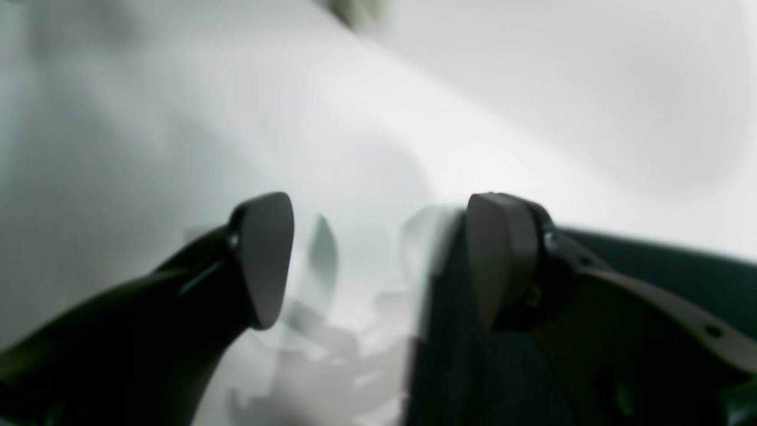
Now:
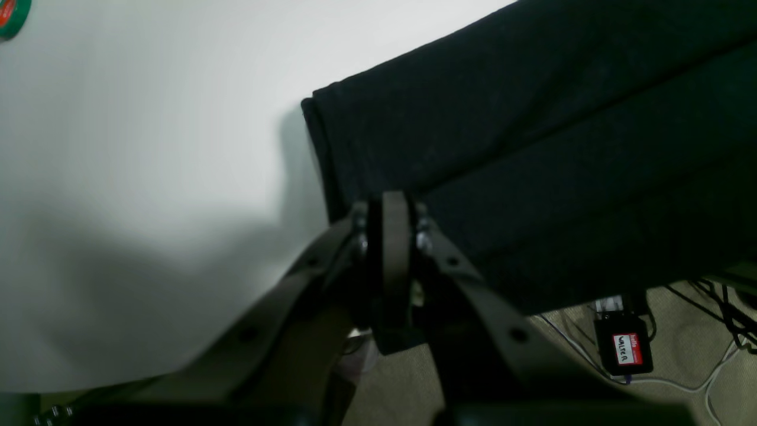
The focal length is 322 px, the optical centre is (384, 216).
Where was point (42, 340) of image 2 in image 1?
out of view
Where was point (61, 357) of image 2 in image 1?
out of view
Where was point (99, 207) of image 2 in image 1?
out of view
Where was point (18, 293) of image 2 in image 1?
out of view
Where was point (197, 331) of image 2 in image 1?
out of view
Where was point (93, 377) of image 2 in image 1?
out of view
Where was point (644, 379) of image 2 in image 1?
out of view
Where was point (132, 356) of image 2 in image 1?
out of view
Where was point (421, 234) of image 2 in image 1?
on the gripper
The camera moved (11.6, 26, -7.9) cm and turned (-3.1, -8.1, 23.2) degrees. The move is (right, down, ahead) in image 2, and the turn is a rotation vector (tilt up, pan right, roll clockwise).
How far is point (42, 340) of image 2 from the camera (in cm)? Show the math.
Match in image 1: out of view, so can't triangulate
Estimated depth ≈ 27.0 cm
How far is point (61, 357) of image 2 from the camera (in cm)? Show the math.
Match in image 1: out of view, so can't triangulate
Estimated depth ≈ 27.0 cm
